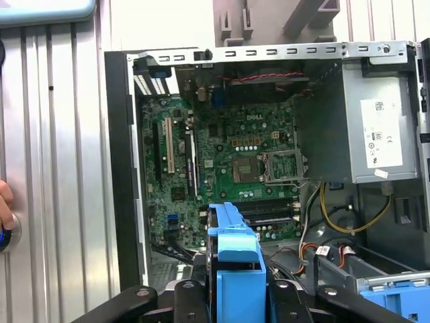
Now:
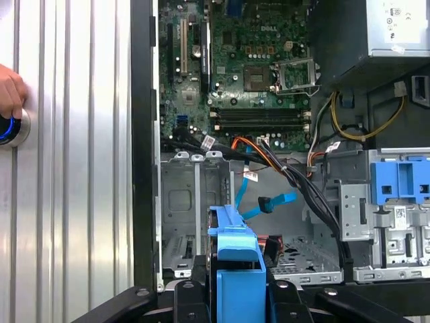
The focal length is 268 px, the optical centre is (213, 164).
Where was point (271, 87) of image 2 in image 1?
[260, 178]
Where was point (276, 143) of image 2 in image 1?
[267, 235]
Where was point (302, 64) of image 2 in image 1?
[289, 154]
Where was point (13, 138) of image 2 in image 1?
[6, 245]
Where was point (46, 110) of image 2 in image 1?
[36, 210]
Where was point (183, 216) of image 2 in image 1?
hidden
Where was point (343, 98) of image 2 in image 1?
[332, 182]
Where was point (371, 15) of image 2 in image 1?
[353, 141]
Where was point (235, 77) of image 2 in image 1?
[223, 171]
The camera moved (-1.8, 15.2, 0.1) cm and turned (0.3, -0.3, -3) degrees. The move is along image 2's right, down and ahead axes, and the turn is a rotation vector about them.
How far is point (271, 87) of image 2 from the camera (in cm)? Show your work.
Match in image 1: (260, 178)
Lens distortion: small
Corrected for the turn = (260, 178) rotated by (-0.3, 0.3, 3) degrees = (261, 182)
Shift in y = 182 − 87 = 95 px
Pixels from centre = 182 − 164 = 18 px
Depth = (focal length × move down − pixels from centre × move ahead) ÷ shift = (268 × 15.2 − 18 × 0.1) ÷ 95 = (4073.6 − 1.8) ÷ 95 = 4071.8 ÷ 95 = 42.9 cm
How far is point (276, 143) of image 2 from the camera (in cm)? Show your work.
Match in image 1: (267, 235)
Lens distortion: small
Corrected for the turn = (267, 235) rotated by (-0.3, 0.3, 3) degrees = (265, 239)
Shift in y = 239 − 143 = 96 px
Pixels from centre = 239 − 164 = 75 px
Depth = (focal length × move down − pixels from centre × move ahead) ÷ shift = (268 × 15.2 − 75 × 0.1) ÷ 96 = (4073.6 − 7.5) ÷ 96 = 4066.1 ÷ 96 = 42.4 cm
